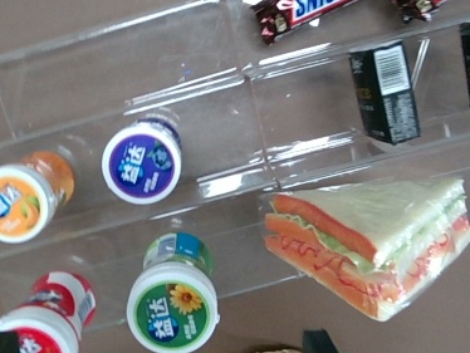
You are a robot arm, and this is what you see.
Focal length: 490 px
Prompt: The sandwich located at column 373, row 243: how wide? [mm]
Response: Maybe 130 mm.

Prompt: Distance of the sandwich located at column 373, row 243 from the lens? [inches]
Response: About 10.2 in.

